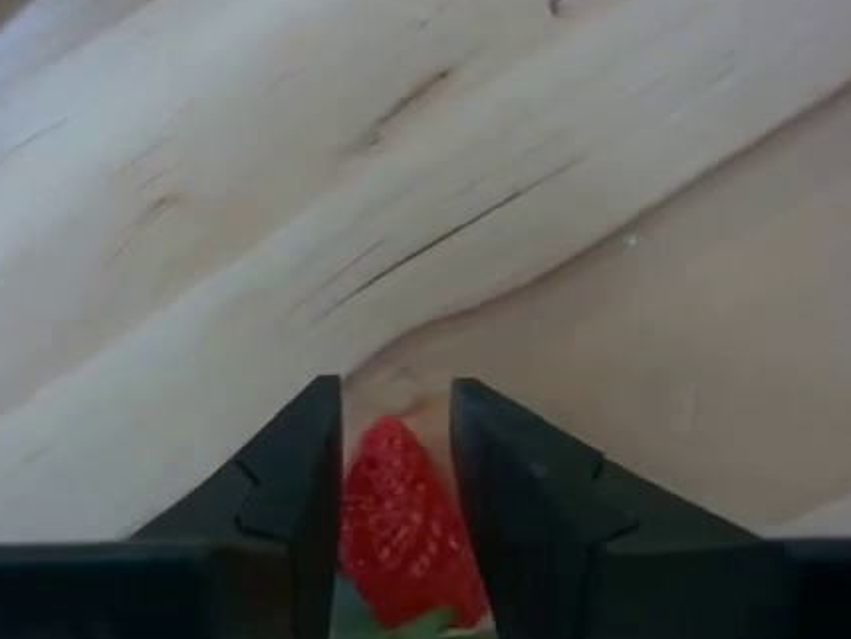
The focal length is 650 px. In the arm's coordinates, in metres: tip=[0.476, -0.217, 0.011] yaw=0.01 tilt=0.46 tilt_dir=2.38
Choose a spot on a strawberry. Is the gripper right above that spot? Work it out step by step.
Strawberry: pixel (407, 564)
Spot straight below the gripper: (429, 396)
Gap right in the picture ≈ 0.001 m
Gap up in the picture ≈ -0.025 m
Picture right, in the arm's axes = (cos(yaw), sin(yaw)) = (cos(0.01), sin(0.01)) = (1.000, 0.010)
Picture up, in the arm's axes = (-sin(yaw), cos(yaw)) = (-0.010, 1.000)
Move = gap right * picture right + gap up * picture up = 0.001 * (1.000, 0.010) + (-0.025) * (-0.010, 1.000) = (0.001, -0.025) m
New position = tip + move = (0.476, -0.217) + (0.001, -0.025) = (0.477, -0.242) m
Distance to move = sqrt(0.001^2 + (-0.025)^2) = 0.025 m
Lined up (within 0.02 m)? 0.025 >= 0.02, so no
